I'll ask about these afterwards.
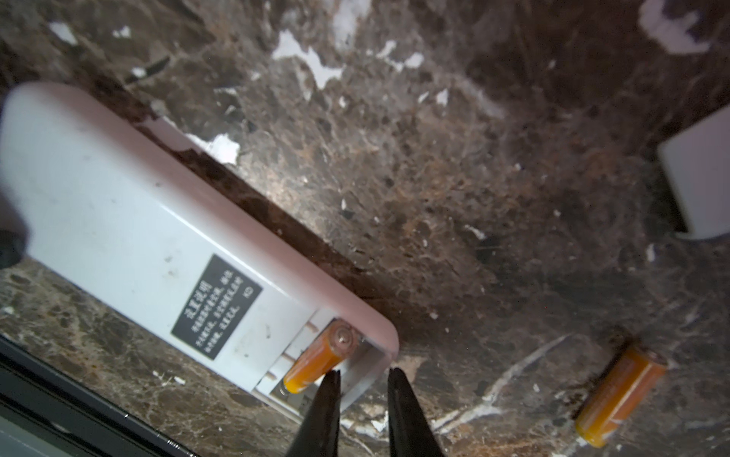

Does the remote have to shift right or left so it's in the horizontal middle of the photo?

right

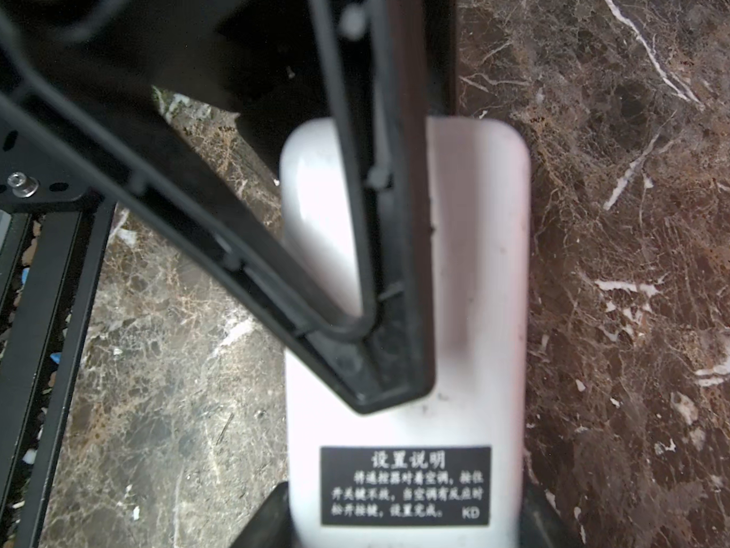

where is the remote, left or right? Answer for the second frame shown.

right

